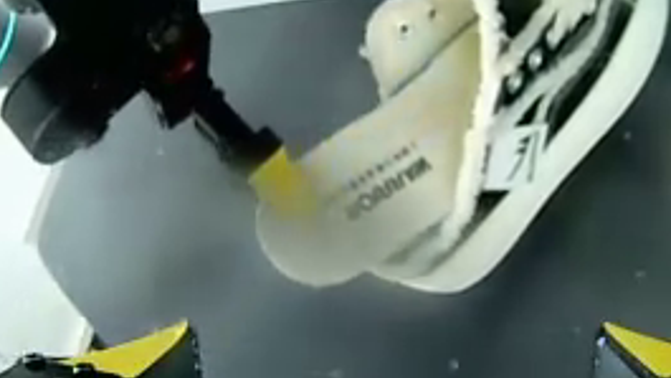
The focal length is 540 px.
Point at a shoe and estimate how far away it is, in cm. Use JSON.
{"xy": [512, 54], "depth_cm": 23.8}
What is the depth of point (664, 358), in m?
0.089
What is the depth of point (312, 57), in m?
0.455
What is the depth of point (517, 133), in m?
0.260
